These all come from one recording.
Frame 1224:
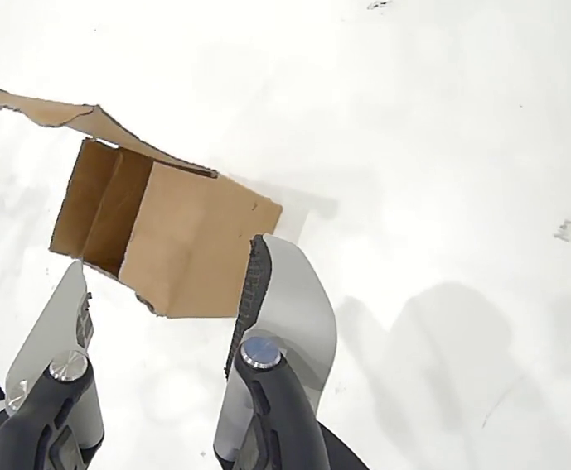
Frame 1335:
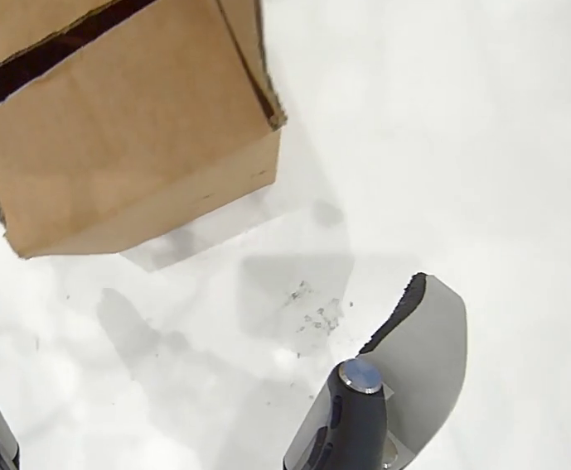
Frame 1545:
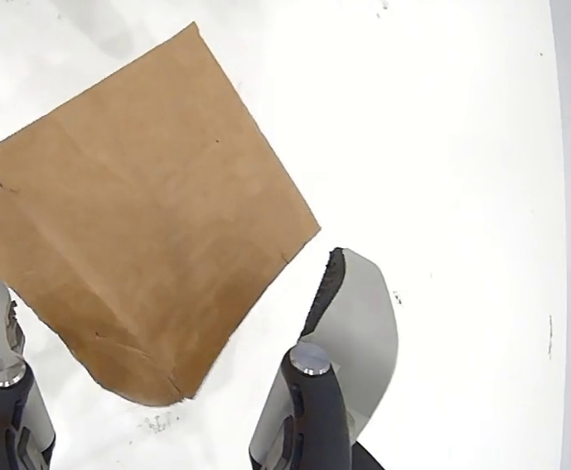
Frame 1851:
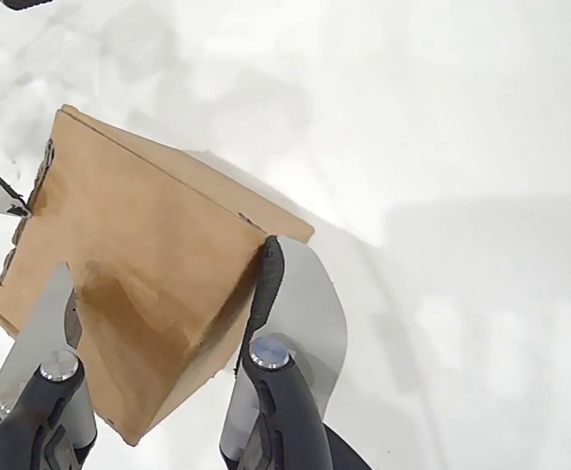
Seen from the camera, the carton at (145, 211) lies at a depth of 4.2 inches.
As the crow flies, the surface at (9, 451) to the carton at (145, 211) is 2.7 inches.
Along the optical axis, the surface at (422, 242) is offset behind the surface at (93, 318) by 2.3 inches.
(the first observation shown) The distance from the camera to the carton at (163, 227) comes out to 7.9 inches.
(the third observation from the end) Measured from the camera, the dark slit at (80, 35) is 3.8 inches away.
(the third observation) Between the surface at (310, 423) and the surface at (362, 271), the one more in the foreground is the surface at (310, 423).
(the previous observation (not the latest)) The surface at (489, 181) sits 11.8 inches from the camera.
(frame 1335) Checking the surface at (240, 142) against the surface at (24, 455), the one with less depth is the surface at (240, 142).
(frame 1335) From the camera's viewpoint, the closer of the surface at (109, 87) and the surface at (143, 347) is the surface at (109, 87).
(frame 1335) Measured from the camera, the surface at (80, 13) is 3.8 inches away.
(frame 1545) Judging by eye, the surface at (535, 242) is 12.8 inches from the camera.
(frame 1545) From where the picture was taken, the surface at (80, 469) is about 7.5 inches away.
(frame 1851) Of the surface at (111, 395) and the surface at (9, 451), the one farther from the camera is the surface at (111, 395).
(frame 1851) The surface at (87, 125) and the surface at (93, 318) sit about 2.4 inches from each other.
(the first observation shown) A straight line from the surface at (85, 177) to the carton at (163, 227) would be 3.4 inches long.
